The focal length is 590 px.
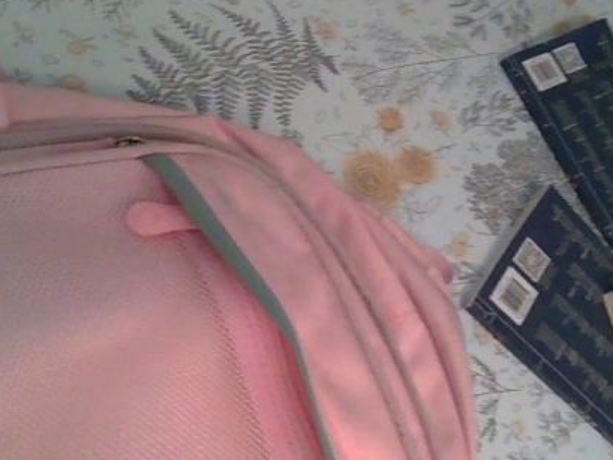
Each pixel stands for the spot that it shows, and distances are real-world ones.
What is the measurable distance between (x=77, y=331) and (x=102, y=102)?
133mm

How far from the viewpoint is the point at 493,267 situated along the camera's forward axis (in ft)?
1.327

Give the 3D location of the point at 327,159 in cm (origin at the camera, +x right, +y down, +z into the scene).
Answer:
(1.5, -4.7, 40.2)

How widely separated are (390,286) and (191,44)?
0.706 ft

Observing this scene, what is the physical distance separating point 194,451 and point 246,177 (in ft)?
0.385

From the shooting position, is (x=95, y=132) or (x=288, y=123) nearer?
(x=95, y=132)

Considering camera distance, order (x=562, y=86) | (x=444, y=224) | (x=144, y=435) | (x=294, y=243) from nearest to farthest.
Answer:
1. (x=144, y=435)
2. (x=294, y=243)
3. (x=444, y=224)
4. (x=562, y=86)

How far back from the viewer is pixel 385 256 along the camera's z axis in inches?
11.90

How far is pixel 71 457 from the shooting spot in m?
0.203

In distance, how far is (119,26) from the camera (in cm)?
38.5

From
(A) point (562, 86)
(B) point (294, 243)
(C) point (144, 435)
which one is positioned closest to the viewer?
(C) point (144, 435)

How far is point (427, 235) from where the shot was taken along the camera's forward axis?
0.407 meters

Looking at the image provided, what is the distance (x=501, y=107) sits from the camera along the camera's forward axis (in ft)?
1.574

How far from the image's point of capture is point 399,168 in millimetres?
420

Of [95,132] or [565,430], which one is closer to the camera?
[95,132]

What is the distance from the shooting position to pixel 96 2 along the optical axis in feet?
1.265

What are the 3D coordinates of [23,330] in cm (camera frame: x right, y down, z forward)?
(-10.1, 3.6, 21.4)

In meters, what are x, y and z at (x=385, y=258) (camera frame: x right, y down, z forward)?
(0.042, 0.015, 0.302)

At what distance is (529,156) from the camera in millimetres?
472

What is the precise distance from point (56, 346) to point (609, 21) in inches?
23.32

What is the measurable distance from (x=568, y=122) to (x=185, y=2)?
1.042 feet

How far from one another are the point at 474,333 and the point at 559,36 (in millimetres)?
293

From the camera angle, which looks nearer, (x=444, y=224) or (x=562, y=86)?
(x=444, y=224)
